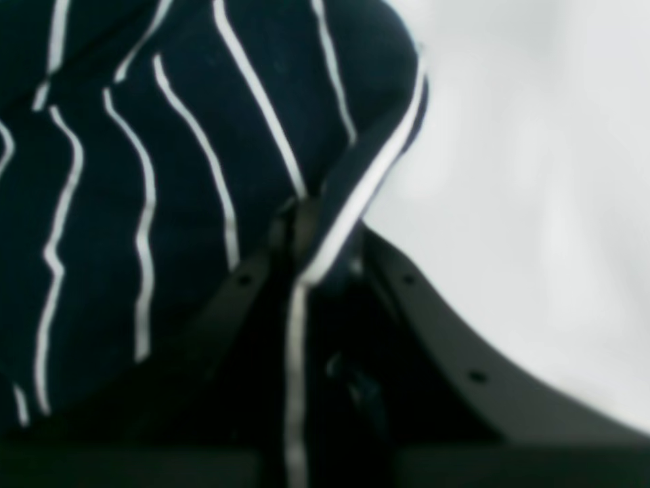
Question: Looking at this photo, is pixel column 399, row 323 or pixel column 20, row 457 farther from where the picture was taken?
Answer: pixel column 399, row 323

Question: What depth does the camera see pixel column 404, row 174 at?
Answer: 12.8 centimeters

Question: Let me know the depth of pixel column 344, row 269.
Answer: 9.6 centimeters

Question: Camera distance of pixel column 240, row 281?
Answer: 8.5 centimeters

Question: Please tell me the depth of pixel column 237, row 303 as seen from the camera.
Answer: 7.7 centimeters

